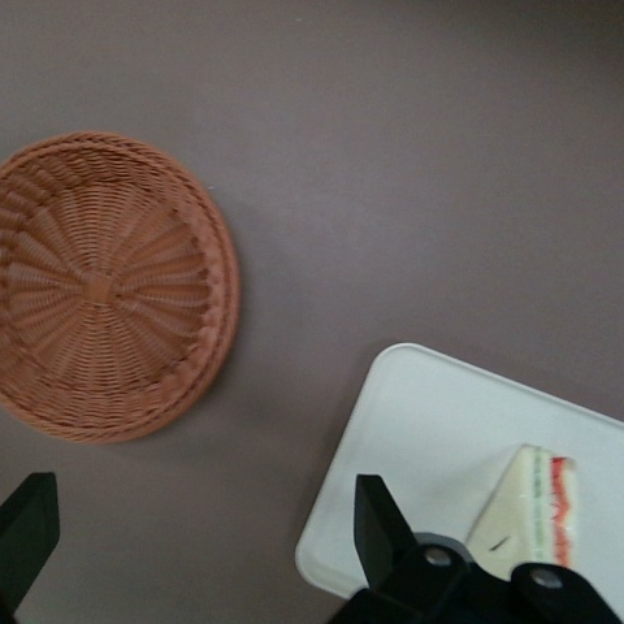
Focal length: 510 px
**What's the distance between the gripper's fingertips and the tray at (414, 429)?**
It measures 37.7cm.

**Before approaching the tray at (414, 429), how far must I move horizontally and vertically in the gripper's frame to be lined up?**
The gripper should go 17.7cm to the right and 11.0cm down.

